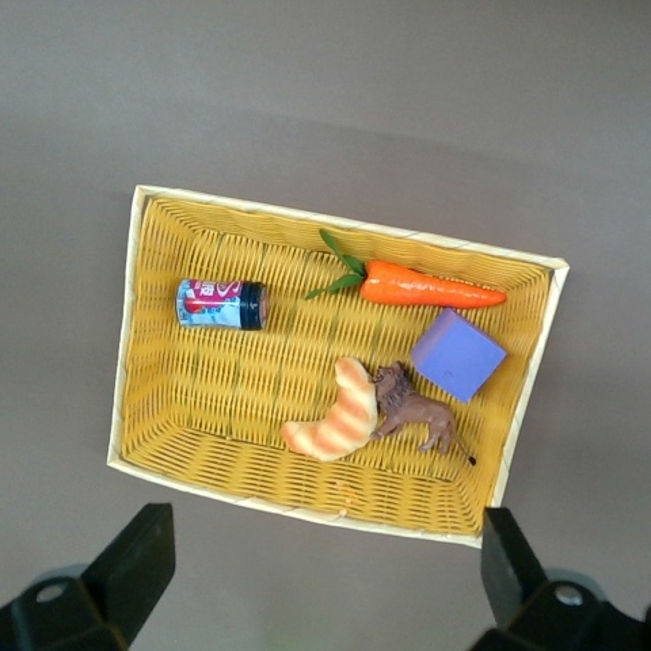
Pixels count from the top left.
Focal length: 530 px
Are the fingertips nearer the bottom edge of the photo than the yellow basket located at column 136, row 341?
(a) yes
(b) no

a

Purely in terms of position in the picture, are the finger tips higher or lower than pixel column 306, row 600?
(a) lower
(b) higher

b

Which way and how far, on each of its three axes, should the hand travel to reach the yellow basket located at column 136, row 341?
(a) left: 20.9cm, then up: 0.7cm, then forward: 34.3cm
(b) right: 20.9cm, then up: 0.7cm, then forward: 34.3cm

a

